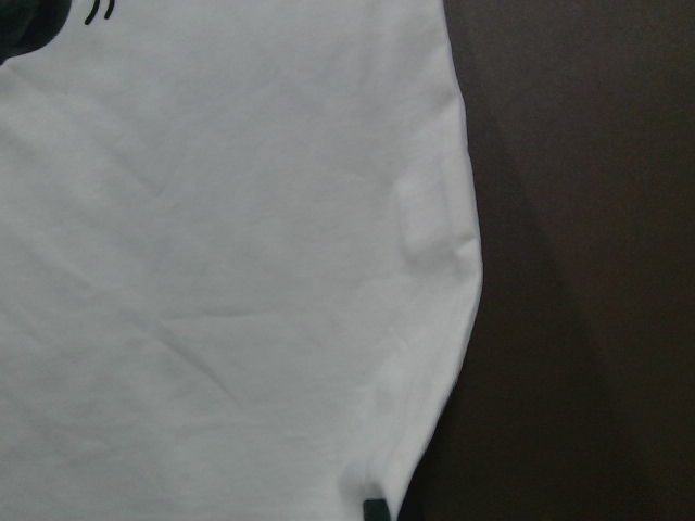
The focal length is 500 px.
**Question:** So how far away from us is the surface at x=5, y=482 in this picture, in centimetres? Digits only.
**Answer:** 24.5

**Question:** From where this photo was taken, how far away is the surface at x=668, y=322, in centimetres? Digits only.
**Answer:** 19.6

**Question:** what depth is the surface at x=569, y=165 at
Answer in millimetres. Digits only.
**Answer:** 203

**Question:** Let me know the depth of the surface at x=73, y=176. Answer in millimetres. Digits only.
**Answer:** 241

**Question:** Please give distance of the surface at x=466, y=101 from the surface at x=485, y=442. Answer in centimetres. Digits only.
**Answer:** 14.2

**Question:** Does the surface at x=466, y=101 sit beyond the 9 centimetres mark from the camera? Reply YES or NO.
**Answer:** YES

